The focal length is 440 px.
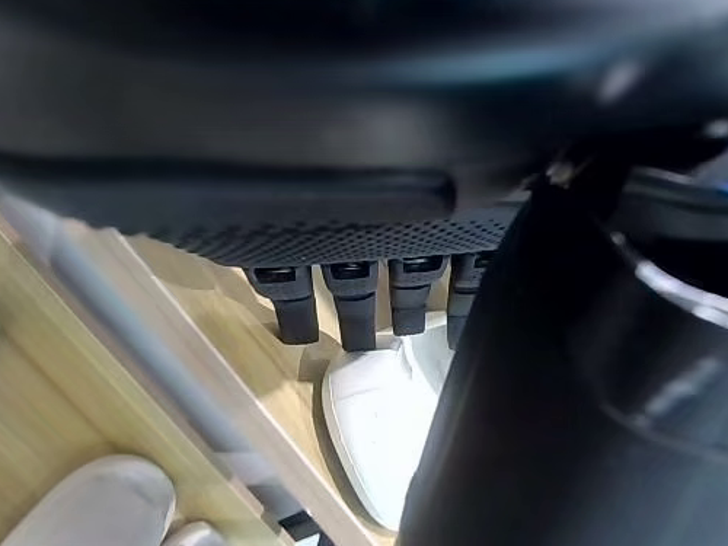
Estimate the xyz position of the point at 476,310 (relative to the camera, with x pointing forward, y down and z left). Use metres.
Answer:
(0.060, 0.005, -0.016)

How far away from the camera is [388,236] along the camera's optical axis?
0.274ft

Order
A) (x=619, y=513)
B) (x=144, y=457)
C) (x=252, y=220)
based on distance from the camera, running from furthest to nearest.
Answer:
(x=144, y=457) > (x=252, y=220) > (x=619, y=513)

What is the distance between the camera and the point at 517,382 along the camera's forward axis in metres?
0.052

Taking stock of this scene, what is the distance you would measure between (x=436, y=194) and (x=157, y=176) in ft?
0.122

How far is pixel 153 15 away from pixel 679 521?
80 mm

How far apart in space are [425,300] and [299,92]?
0.099 m

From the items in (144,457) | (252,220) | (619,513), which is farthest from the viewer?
(144,457)

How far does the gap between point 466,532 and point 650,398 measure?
1.22 inches

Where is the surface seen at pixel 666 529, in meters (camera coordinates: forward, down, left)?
(0.049, 0.030, -0.036)

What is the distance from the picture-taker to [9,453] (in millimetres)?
295

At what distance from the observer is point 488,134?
55 mm

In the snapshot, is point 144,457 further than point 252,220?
Yes

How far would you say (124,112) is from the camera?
5.4 centimetres

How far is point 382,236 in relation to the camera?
8.4 cm

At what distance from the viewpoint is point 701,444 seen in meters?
0.045

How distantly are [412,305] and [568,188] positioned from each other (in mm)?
90

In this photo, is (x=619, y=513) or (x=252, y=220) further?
(x=252, y=220)

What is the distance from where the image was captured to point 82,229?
0.497 feet

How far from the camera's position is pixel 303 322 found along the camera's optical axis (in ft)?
0.464

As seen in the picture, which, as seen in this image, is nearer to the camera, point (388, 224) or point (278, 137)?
point (278, 137)

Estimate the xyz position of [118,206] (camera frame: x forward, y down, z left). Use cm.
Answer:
(6.5, -0.9, 3.4)

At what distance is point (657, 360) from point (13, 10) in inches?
2.86
